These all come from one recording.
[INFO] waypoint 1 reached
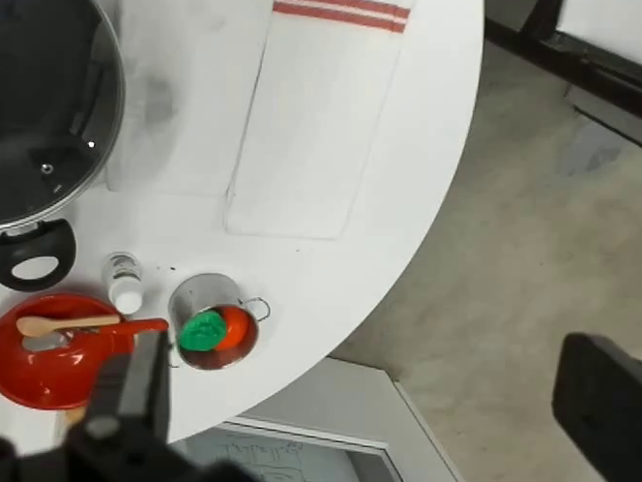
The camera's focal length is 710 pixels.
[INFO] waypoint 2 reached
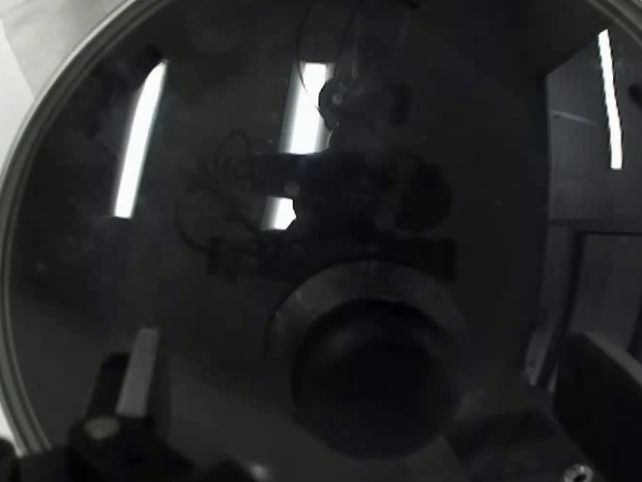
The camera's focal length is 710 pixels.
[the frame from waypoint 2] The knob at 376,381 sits 0.2 m from the camera.
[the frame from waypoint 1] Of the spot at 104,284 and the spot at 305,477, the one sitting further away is the spot at 305,477.
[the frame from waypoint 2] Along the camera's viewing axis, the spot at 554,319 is 0.2 m out.
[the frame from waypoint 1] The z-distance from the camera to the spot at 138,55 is 0.7 m.
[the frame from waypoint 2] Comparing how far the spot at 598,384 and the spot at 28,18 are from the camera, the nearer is the spot at 598,384.
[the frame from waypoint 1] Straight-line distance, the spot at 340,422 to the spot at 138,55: 1.1 m.
